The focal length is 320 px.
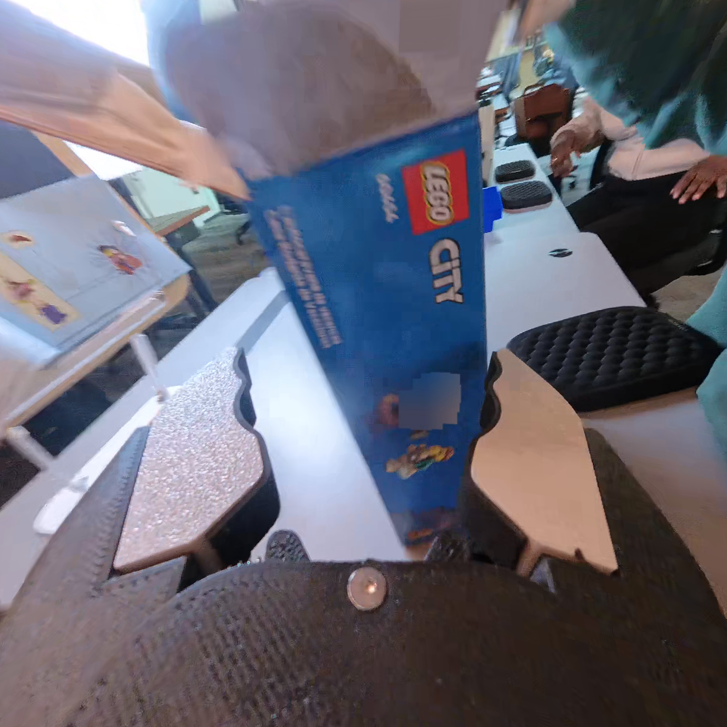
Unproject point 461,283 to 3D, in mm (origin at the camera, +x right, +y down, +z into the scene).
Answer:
(34, -28, 114)

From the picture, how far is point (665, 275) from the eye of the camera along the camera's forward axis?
35.49 inches

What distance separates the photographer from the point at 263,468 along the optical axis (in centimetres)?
7.4

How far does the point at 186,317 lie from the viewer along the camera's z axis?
2447mm

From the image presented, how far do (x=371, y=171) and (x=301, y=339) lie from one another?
0.457 m

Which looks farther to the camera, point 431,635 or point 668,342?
point 668,342

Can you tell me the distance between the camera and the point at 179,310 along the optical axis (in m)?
2.678

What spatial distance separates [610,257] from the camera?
1.606ft

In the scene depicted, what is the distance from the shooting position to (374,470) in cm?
17.6

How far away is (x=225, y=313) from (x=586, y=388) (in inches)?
25.80

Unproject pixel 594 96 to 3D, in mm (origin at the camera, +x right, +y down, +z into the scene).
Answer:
(200, -230, 279)

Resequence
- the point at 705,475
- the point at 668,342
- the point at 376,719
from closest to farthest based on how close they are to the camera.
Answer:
the point at 376,719, the point at 705,475, the point at 668,342

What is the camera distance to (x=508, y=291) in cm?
49.3

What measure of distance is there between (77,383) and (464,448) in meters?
2.191

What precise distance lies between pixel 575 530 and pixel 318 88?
0.360ft

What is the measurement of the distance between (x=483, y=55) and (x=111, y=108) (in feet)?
0.302

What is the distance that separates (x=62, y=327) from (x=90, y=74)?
0.297m

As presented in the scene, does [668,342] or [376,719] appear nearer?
[376,719]

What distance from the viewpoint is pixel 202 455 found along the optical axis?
3.02 inches

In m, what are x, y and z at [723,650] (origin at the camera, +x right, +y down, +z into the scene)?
(0.053, 0.042, 0.046)

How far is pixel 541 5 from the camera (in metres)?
0.116

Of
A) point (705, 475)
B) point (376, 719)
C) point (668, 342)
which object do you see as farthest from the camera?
point (668, 342)
